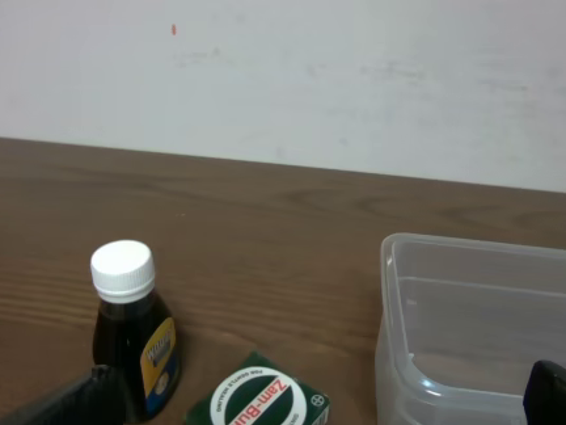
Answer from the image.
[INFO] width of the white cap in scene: 3 centimeters
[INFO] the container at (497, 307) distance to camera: 34 centimeters
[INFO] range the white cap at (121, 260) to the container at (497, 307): 27 centimeters
